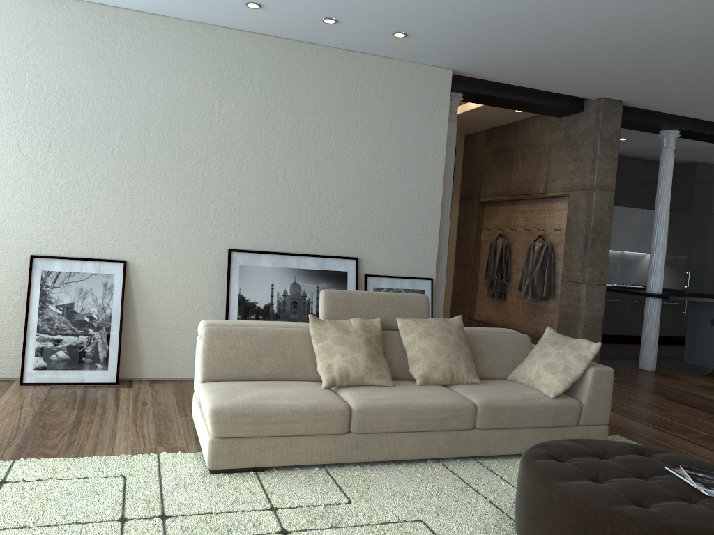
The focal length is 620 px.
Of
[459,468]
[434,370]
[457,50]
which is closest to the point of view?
[459,468]

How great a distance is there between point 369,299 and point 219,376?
112 centimetres

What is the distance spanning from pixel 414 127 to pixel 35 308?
3597 millimetres

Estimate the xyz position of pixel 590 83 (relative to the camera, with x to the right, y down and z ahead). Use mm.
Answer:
(2282, -1799, 6032)

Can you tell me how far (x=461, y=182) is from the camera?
9.26 m

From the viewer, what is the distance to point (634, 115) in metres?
7.02

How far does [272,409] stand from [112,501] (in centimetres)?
87

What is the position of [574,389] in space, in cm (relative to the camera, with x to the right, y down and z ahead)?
(142, 80, 405)

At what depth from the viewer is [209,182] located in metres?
5.23

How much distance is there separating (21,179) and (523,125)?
573 centimetres

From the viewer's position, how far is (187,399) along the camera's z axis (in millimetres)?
4654

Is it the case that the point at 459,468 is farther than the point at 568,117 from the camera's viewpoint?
No

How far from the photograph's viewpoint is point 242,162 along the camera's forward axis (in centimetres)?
531

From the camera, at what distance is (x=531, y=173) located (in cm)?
762

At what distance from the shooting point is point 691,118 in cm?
730

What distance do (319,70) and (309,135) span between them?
1.92 feet

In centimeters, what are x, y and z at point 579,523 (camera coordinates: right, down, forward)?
(85, 97, 235)

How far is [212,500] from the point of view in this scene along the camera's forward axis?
2.89 metres

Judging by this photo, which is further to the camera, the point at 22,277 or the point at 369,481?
the point at 22,277

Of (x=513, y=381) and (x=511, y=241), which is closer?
(x=513, y=381)

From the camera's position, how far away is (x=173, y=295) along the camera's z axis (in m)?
5.19

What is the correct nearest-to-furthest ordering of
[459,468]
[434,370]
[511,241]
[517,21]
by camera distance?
1. [459,468]
2. [434,370]
3. [517,21]
4. [511,241]

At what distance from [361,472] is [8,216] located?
3.38m
